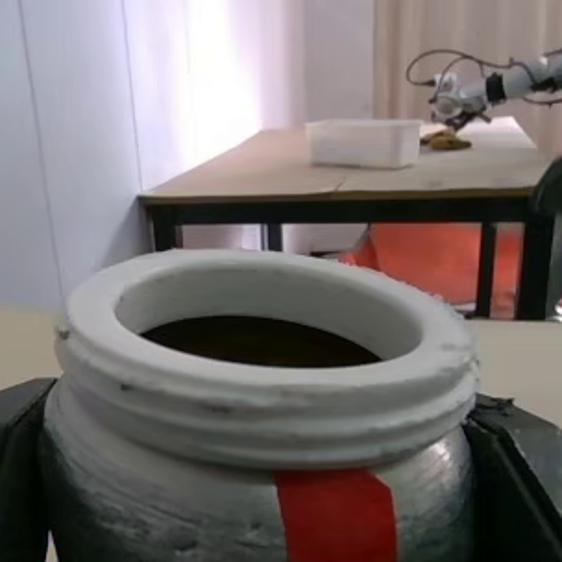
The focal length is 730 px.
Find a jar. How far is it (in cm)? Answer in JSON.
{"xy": [265, 524], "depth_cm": 6.4}
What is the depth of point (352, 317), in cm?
8.6
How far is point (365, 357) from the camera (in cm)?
8.6
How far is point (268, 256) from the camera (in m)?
0.088
